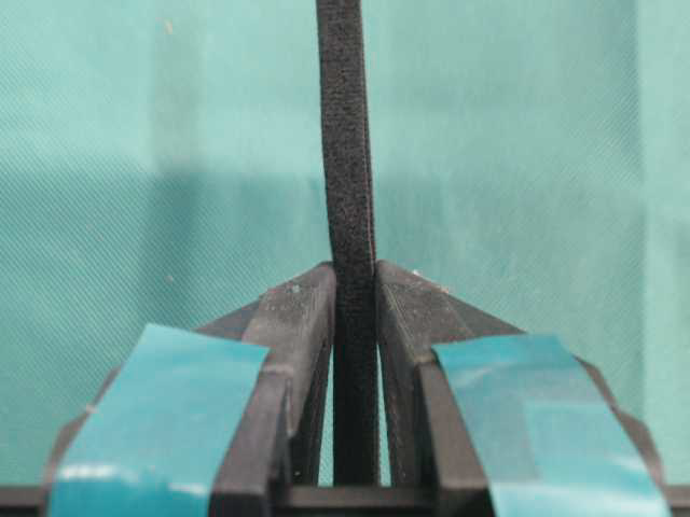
Is the separation between the spot at x=42, y=436 and the camera under 300 mm? Yes or no?
yes
Estimate the distance that separates the spot at x=280, y=29 and the spot at x=42, y=436. [mm]
approx. 148 mm
Estimate depth: the spot at x=491, y=187. [mm]
approx. 217 mm
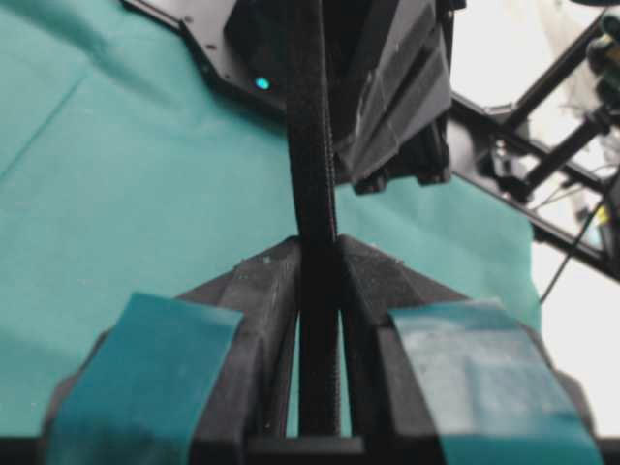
Is the separation between the spot at x=37, y=77 and the camera under 700 mm? Yes or no?
yes
Estimate the distance that separates the spot at x=303, y=208 and the spot at x=37, y=77. [mm]
approx. 405 mm
Estimate depth: the spot at x=207, y=94. [mm]
approx. 572 mm
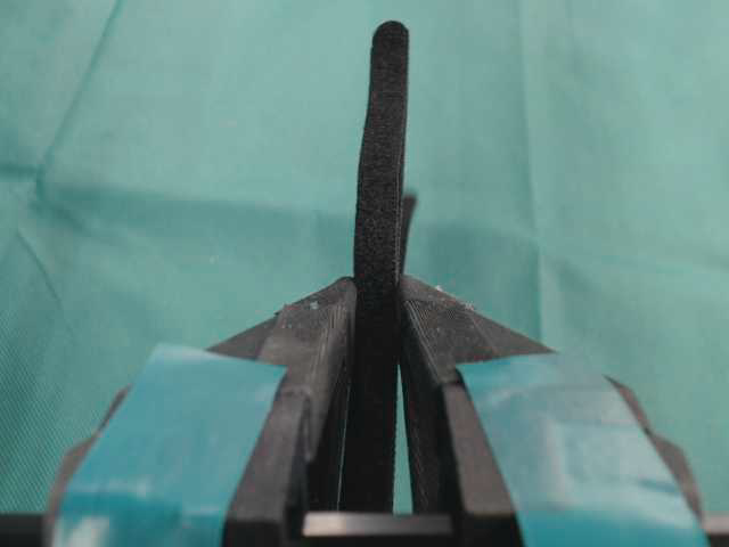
Is the separation between the spot at x=551, y=114 and the camera under 800 mm? Yes or no?
yes
Estimate the distance that separates the spot at x=420, y=27 and the spot at x=551, y=114. [mm]
approx. 96 mm
Estimate depth: the spot at x=349, y=66. [mm]
approx. 403 mm
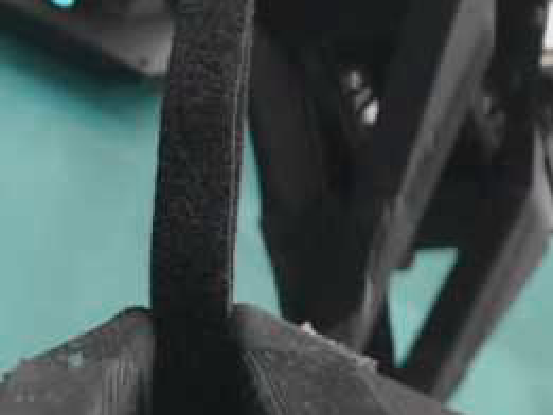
Is the separation between the spot at x=198, y=384 and the camera under 200 mm? Yes or no?
yes
Estimate the distance that separates the spot at x=3, y=187 and the spot at x=62, y=399. [mm]
approx. 433 mm
Estimate depth: the spot at x=62, y=399. [mm]
approx. 110 mm
